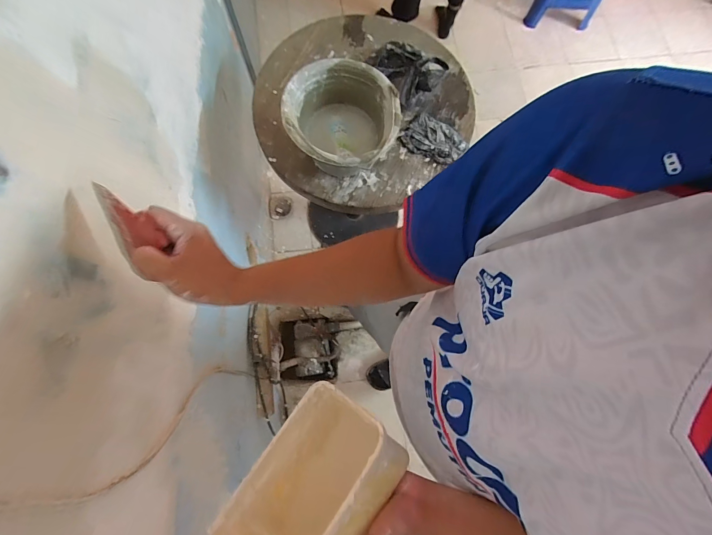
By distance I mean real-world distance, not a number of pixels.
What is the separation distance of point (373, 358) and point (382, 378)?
0.119 meters

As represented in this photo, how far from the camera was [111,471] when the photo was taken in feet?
1.348

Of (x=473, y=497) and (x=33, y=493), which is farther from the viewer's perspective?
(x=473, y=497)

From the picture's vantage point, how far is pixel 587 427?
19.7cm

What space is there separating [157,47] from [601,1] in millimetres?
2327

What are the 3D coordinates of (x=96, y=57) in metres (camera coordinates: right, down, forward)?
(-0.361, -0.292, 0.472)

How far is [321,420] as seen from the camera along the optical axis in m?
0.413

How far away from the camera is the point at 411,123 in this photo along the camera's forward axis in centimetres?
90.1

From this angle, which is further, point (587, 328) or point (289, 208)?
point (289, 208)

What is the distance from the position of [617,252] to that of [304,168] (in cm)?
77.8

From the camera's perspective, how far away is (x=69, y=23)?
42.7 cm

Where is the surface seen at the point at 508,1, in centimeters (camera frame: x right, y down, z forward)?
(92.6, -161.3, 205.9)

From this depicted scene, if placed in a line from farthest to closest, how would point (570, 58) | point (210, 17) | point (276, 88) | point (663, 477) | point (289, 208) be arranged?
point (570, 58), point (289, 208), point (210, 17), point (276, 88), point (663, 477)

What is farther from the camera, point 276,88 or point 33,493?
point 276,88

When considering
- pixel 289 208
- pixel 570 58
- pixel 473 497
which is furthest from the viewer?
pixel 570 58

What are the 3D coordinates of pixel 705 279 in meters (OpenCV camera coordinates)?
(0.156, 0.005, 0.151)

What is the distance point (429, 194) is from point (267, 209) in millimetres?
1380

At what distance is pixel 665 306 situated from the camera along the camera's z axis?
0.529 ft

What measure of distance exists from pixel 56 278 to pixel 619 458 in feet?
1.660

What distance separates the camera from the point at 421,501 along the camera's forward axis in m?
0.414

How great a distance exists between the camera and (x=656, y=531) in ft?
0.559

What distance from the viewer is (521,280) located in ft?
0.742

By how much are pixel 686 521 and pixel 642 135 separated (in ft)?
0.613
